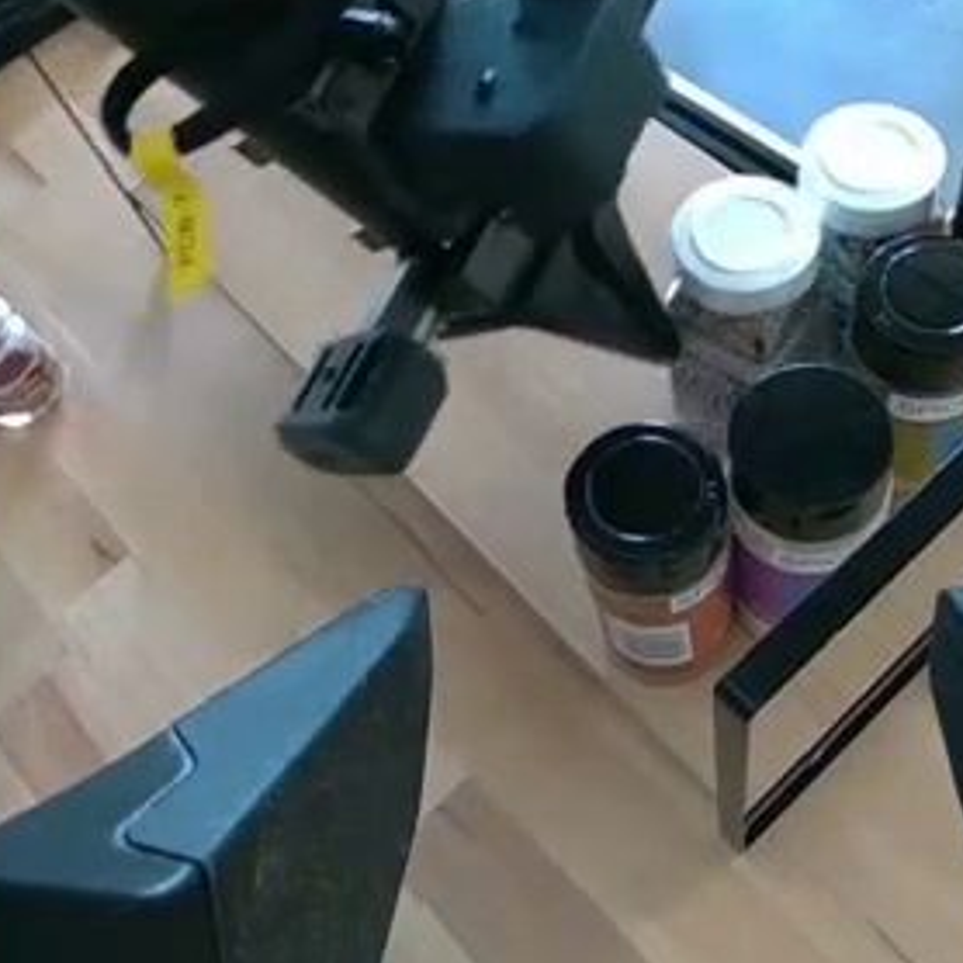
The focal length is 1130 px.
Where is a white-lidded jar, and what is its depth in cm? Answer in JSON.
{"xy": [743, 230], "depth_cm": 34.3}
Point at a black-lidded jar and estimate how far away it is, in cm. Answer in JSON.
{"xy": [926, 330], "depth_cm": 32.1}
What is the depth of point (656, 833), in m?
0.40
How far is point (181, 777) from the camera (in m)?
0.07
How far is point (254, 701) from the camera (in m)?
0.08
